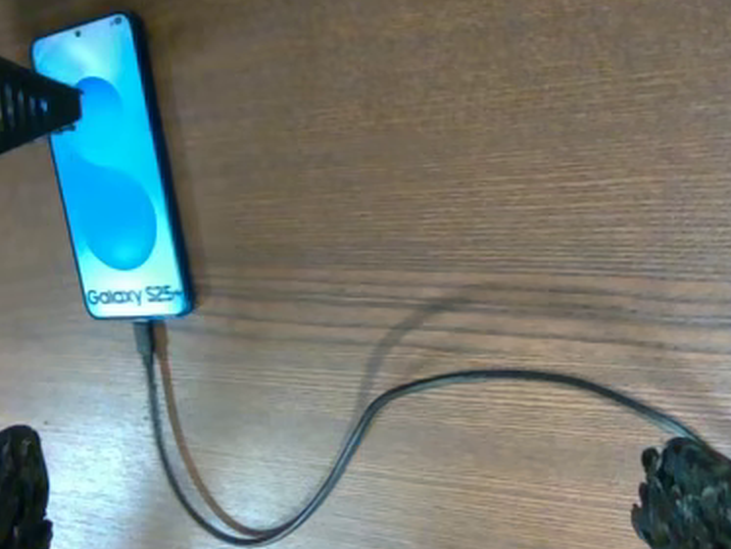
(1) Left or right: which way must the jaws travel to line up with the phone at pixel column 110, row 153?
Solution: left
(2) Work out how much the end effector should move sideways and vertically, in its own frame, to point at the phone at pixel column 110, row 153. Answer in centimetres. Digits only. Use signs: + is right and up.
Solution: [-13.1, -3.1]
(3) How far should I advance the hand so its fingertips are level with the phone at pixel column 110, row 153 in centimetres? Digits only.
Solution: 24.9
